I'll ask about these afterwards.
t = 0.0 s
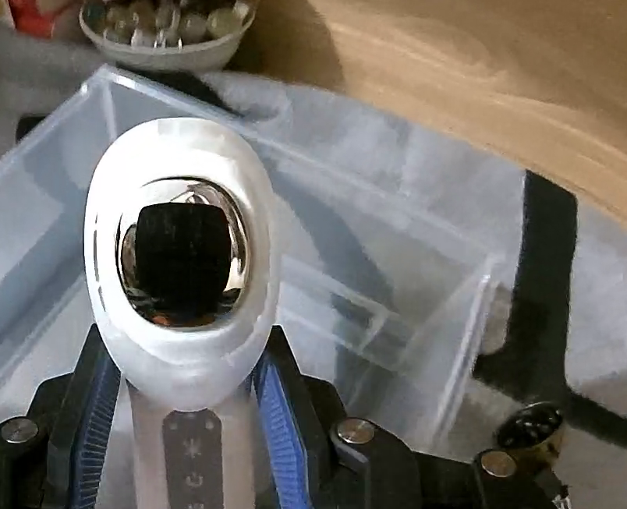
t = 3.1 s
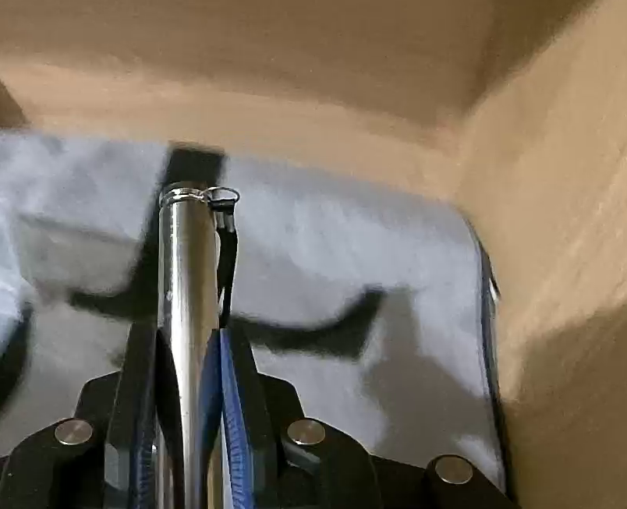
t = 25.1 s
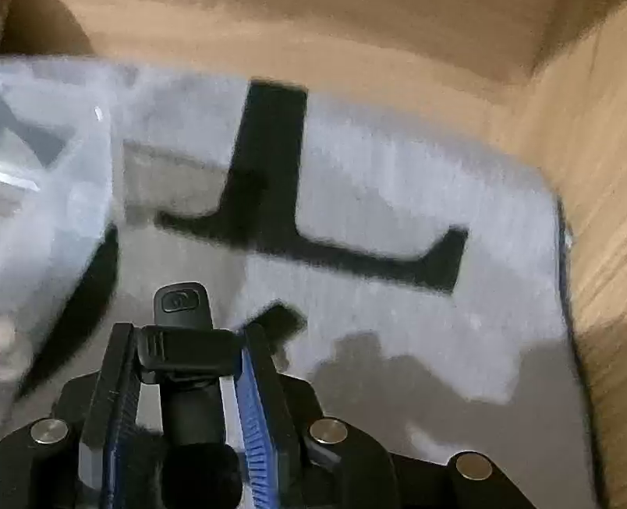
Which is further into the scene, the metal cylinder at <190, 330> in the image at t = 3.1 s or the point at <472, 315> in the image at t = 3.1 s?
point at <472, 315> in the image at t = 3.1 s

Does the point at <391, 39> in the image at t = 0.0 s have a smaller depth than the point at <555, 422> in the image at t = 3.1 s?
no

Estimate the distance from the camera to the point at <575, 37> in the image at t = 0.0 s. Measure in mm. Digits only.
258

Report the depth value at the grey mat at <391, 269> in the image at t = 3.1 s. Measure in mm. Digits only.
298

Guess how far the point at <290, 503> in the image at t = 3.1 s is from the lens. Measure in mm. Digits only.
72

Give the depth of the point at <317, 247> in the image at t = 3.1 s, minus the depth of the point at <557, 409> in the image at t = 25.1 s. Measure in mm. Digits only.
72

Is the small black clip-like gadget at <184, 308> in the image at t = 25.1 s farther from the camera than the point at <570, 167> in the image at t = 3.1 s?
no

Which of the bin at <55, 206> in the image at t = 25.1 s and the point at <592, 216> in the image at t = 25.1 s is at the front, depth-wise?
bin at <55, 206> in the image at t = 25.1 s

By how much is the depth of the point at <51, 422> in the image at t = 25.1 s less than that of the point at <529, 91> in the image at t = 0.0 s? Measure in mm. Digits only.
225

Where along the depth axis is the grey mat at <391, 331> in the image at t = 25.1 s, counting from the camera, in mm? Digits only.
237

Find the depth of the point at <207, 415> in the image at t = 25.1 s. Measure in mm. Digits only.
109

